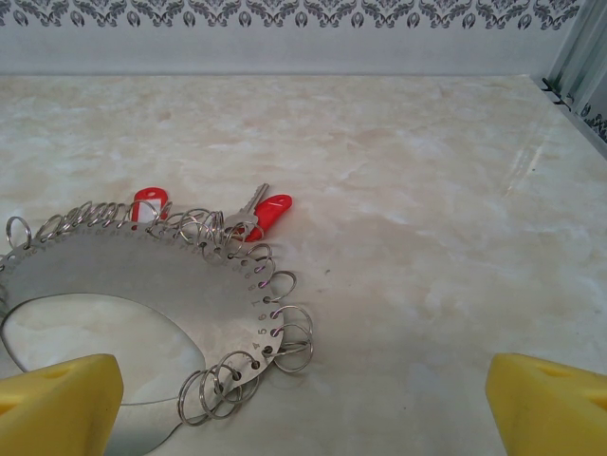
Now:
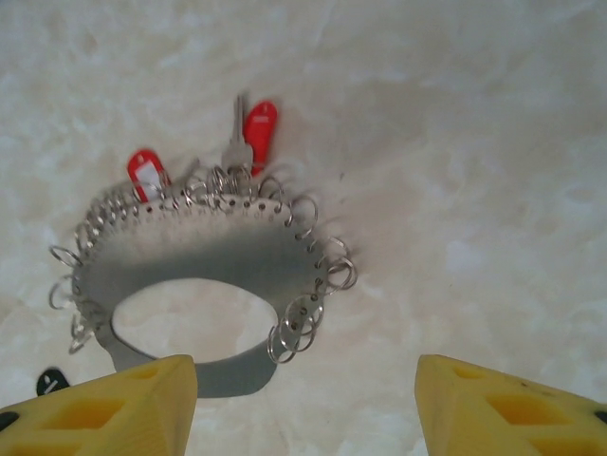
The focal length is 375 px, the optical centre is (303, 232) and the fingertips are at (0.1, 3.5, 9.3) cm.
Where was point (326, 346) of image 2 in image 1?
[245, 426]
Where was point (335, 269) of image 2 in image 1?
[290, 345]
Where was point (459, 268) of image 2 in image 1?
[417, 392]
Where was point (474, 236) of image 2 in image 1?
[439, 365]
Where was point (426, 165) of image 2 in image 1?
[407, 290]
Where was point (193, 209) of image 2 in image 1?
[177, 242]
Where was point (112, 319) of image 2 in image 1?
[11, 313]
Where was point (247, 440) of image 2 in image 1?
out of view
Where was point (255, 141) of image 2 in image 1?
[263, 216]
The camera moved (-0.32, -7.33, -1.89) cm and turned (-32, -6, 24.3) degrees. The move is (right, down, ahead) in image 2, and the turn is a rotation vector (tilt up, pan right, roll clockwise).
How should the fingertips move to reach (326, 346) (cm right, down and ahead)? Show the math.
Same point in image 1: (245, 426)
Lens distortion: small
Corrected for the turn = (245, 426) rotated by (32, 6, -24.3) degrees = (322, 205)
Disparity in y = 205 - 346 = -141 px
Pixels from centre = 205 - 232 = -27 px
Depth = (focal length * move down - pixels from centre * move ahead) / disparity = (375 * (-7.33) - (-27) * (-1.89)) / (-141) = (-2748.75 - 51.03) / (-141) = -2799.78 / (-141) = 19.9 cm
Right of the camera = (x - centre x) * depth / focal length = (326 - 303) * 19.9 / 375 = 1.2 cm
Down from the camera = (y - centre y) * depth / focal length = (346 - 232) * 19.9 / 375 = 6.0 cm
Offset = (right, down, depth) - fingertips = (1.2, 6.0, 19.9) - (0.1, 3.5, 9.3) = (1.1, 2.5, 10.6) cm
Between the fingers? no
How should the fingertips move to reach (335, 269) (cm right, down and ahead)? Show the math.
Same point in image 1: (290, 345)
Lens distortion: small
Corrected for the turn = (290, 345) rotated by (32, 6, -24.3) degrees = (332, 123)
Disparity in y = 123 - 269 = -146 px
Pixels from centre = 123 - 232 = -109 px
Depth = (focal length * move down - pixels from centre * move ahead) / disparity = (375 * (-7.33) - (-109) * (-1.89)) / (-146) = (-2748.75 - 206.01) / (-146) = -2954.76 / (-146) = 20.2 cm
Right of the camera = (x - centre x) * depth / focal length = (335 - 303) * 20.2 / 375 = 1.7 cm
Down from the camera = (y - centre y) * depth / focal length = (269 - 232) * 20.2 / 375 = 2.0 cm
Offset = (right, down, depth) - fingertips = (1.7, 2.0, 20.2) - (0.1, 3.5, 9.3) = (1.6, -1.5, 10.9) cm
Between the fingers? no
